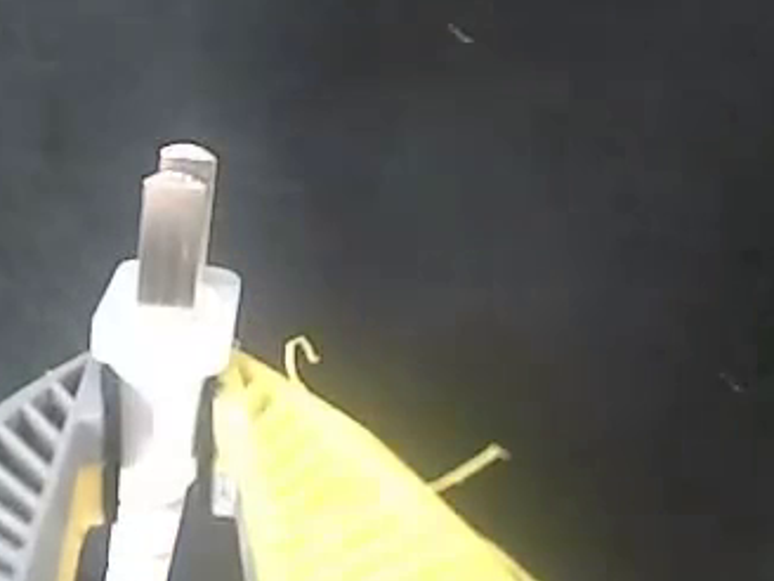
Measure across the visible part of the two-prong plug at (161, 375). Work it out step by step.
True size ≈ 1.3 cm
Endpoints: (92, 357), (203, 387)
Apparent size = √((203 - 92)² + (387 - 357)²) = 115 px
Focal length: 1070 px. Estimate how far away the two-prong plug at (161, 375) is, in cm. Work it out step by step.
Distance = focal length × true size / apparent size = 1070 × 1.3 / 115 = 12.1 cm
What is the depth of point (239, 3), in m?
0.155
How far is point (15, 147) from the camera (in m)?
0.160
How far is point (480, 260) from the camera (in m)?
0.168
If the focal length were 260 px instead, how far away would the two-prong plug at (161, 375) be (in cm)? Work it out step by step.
Distance = focal length × true size / apparent size = 260 × 1.3 / 115 = 2.9 cm
